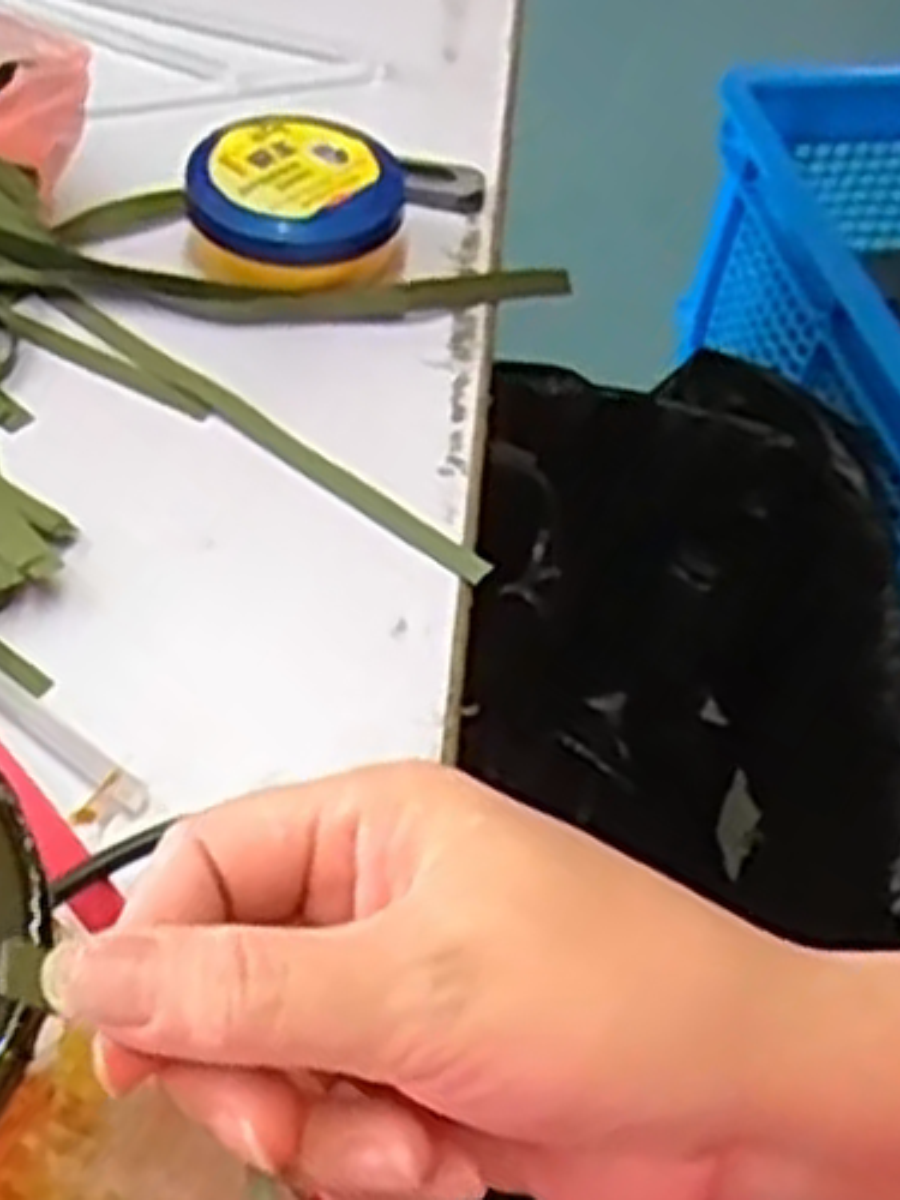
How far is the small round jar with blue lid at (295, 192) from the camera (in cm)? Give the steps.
Endpoints: (185, 202), (406, 202)
Real span ~ 7.4 cm
Span in pixels = 406 - 185 = 221 px
Focal length ~ 1600 px
Depth = focal length * real span / span in pixels = 1600 * 7.4 / 221 = 53.6 cm
